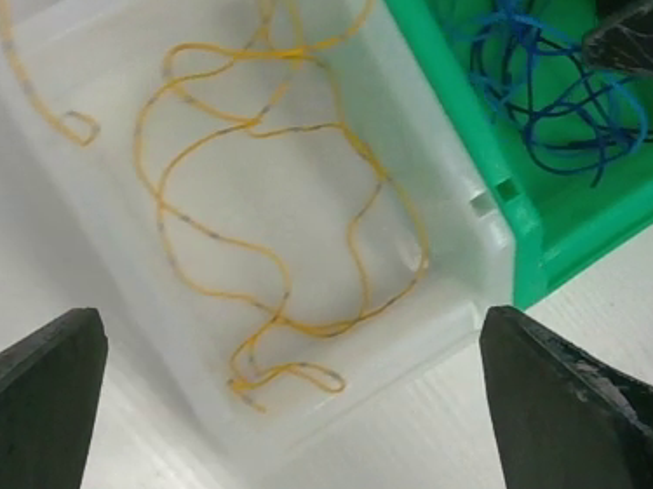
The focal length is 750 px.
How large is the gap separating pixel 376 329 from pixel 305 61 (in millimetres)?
115

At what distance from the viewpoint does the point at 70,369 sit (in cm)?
12.4

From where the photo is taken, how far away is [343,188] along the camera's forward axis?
1.053ft

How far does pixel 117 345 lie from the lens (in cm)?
31.0

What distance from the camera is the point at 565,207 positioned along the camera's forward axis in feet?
1.038

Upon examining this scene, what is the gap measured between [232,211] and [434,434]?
0.133 m

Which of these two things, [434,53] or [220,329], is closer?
[434,53]

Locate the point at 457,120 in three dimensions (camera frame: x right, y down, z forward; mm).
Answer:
(43, -41, 249)

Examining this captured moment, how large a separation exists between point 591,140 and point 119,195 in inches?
8.08

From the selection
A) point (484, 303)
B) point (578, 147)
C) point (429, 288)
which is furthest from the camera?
point (578, 147)

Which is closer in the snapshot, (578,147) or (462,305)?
(462,305)

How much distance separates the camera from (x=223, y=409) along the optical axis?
0.244m

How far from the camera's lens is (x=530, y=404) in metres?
0.118

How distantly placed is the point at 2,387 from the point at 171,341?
141 millimetres

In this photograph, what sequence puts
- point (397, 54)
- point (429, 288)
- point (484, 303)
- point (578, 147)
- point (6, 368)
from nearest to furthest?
point (6, 368) < point (397, 54) < point (484, 303) < point (429, 288) < point (578, 147)

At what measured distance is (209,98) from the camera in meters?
0.309

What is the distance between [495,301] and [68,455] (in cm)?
19.9

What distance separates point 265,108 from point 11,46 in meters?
0.115

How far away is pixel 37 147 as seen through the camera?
227 mm

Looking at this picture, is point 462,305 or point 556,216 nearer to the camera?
point 462,305

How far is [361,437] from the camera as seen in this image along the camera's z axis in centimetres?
33.1

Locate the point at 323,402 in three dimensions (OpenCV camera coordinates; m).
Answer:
(-0.002, 0.059, 0.282)

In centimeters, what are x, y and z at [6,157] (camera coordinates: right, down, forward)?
(-13.0, -3.5, 29.8)
